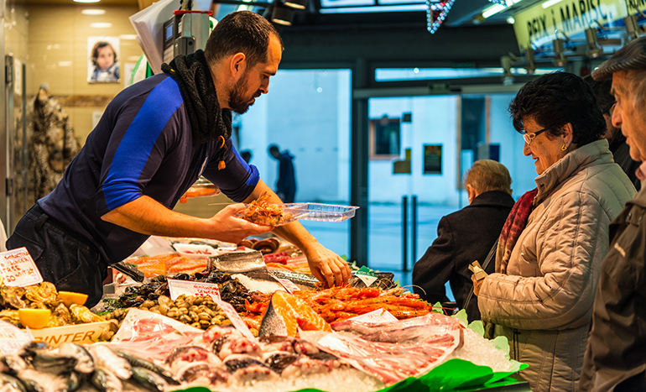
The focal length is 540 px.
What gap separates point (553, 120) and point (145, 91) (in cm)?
160

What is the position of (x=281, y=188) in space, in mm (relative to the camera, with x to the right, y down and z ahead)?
(-702, -128, 9102)

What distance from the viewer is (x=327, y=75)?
1141 centimetres

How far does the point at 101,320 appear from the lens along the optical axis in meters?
1.59

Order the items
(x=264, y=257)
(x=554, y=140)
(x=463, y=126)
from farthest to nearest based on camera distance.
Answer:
(x=463, y=126), (x=264, y=257), (x=554, y=140)

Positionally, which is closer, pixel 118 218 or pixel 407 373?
pixel 407 373

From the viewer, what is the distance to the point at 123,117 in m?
1.81

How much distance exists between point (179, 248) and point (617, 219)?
270cm

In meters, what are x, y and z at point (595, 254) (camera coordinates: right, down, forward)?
(1.01, 0.22, 2.00)

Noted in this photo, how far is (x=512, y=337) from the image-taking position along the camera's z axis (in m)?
2.23

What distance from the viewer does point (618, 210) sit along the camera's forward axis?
2062 mm

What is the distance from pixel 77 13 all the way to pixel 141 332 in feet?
17.0

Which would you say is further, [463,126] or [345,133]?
[345,133]

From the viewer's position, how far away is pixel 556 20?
548 cm

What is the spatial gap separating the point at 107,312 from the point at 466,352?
125cm

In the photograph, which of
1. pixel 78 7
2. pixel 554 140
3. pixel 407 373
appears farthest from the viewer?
pixel 78 7

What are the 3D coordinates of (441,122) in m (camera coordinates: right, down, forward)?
(1.70, -1.05, 7.71)

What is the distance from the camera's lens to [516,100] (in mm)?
2357

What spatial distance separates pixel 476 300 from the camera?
3.05 metres

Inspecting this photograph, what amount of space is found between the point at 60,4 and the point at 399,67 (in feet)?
16.2

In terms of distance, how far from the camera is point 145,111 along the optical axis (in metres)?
1.82

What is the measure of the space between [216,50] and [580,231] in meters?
1.53

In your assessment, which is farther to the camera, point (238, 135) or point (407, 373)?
point (238, 135)
